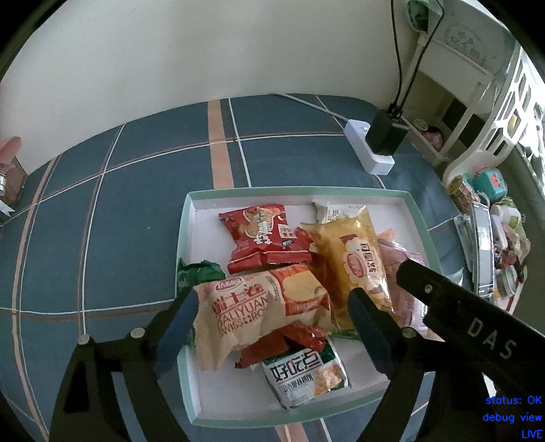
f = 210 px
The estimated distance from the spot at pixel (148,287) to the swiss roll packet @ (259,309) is 5.9 in.
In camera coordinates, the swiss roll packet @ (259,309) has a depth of 4.4 in.
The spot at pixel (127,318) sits 6.8 in from the camera.
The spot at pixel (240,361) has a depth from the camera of 6.0 in.
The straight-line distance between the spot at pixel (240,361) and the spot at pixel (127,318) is 5.2 in.
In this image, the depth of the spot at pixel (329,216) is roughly 9.3 in.
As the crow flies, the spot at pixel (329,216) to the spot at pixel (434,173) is 12.6 in.
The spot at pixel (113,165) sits 10.6 in from the camera.
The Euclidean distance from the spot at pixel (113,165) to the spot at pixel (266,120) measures 11.2 in.
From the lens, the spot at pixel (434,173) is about 13.3 in away.
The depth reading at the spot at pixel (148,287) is 7.6 in.
